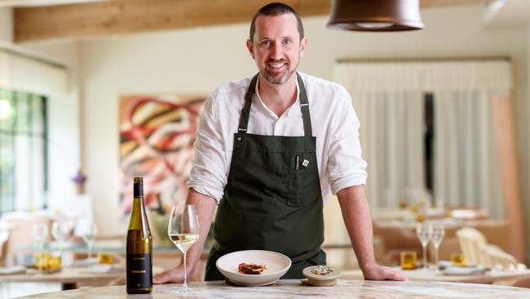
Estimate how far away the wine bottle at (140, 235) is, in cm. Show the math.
Edges: (139, 177), (139, 293)
True size ≈ 31.5 cm
Apparent size = 293 - 177 = 116 px
Focal length ≈ 800 px
Depth = focal length × true size / apparent size = 800 × 31.5 / 116 = 217.2 cm
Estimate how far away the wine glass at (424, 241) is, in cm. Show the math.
Edges: (419, 222), (426, 267)
True size ≈ 25.1 cm
Apparent size = √((426 - 419)² + (267 - 222)²) = 46 px
Depth = focal length × true size / apparent size = 800 × 25.1 / 46 = 436.5 cm
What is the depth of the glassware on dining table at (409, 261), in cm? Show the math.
Edges: (408, 251), (408, 269)
True size ≈ 10.4 cm
Apparent size = 269 - 251 = 18 px
Depth = focal length × true size / apparent size = 800 × 10.4 / 18 = 462.2 cm
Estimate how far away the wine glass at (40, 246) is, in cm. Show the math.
Edges: (40, 222), (40, 269)
True size ≈ 28.8 cm
Apparent size = 269 - 222 = 47 px
Depth = focal length × true size / apparent size = 800 × 28.8 / 47 = 490.2 cm
